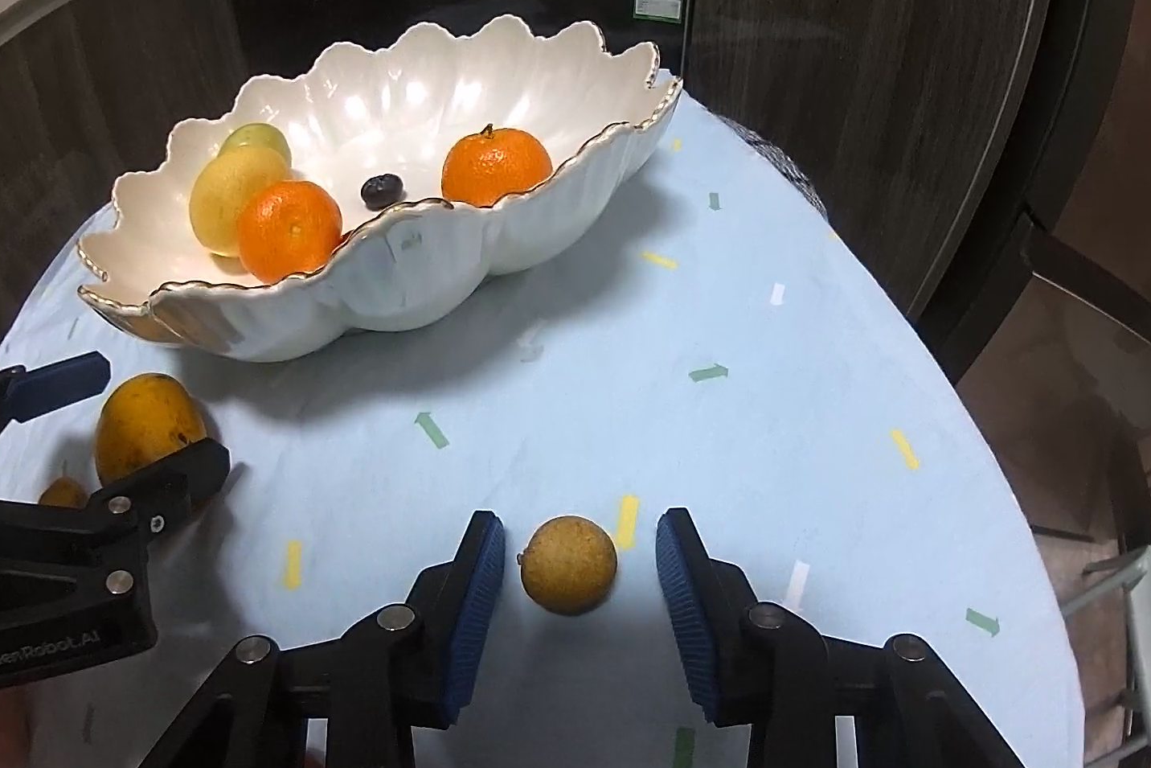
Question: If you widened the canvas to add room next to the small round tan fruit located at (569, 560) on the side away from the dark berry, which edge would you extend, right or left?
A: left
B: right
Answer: B

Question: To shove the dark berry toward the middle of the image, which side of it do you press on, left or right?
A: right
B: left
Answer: B

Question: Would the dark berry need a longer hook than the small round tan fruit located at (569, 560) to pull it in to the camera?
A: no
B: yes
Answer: B

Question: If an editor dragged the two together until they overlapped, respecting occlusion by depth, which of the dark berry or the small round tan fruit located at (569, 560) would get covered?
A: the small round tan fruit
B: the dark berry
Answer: B

